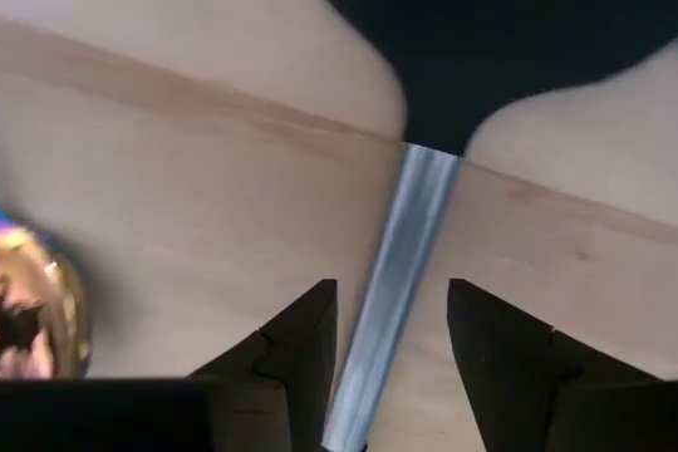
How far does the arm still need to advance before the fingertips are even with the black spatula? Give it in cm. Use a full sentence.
The remaining forward travel before the fingers are even with the black spatula is 2.7 cm.
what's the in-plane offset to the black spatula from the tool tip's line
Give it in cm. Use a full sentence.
Lining up the fingers on the black spatula means moving them 2.5 cm right and 6.3 cm up.
